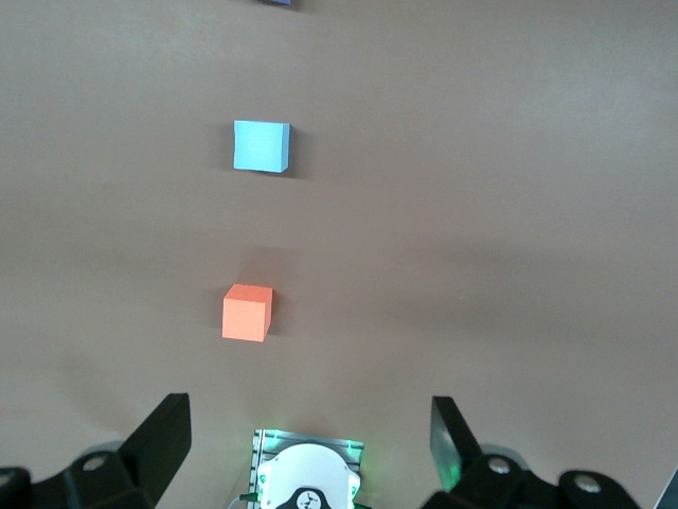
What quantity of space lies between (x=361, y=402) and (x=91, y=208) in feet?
1.720

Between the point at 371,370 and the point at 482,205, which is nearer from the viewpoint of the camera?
the point at 482,205

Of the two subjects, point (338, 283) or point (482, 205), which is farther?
point (338, 283)

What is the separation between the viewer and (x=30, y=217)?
60.4 centimetres

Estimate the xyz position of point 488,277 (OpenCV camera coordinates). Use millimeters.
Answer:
(226, 32, 628)

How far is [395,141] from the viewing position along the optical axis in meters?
0.568

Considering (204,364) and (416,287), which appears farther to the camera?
(204,364)

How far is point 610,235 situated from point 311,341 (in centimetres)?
48.4

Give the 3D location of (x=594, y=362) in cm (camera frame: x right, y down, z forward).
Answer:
(41.9, 17.5, 67.2)

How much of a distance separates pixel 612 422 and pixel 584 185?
43.1 centimetres

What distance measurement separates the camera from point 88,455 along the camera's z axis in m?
0.114

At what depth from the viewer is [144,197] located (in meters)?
0.595

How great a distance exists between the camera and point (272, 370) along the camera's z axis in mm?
682

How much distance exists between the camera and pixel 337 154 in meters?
0.574

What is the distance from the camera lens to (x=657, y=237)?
0.607 metres

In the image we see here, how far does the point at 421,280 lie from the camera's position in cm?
63.0

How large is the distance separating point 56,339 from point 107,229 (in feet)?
0.722

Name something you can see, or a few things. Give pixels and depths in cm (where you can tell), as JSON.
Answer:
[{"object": "blue block", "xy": [261, 145], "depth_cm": 51.3}, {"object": "purple block", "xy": [281, 0]}, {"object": "orange block", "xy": [247, 312], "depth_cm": 58.4}]
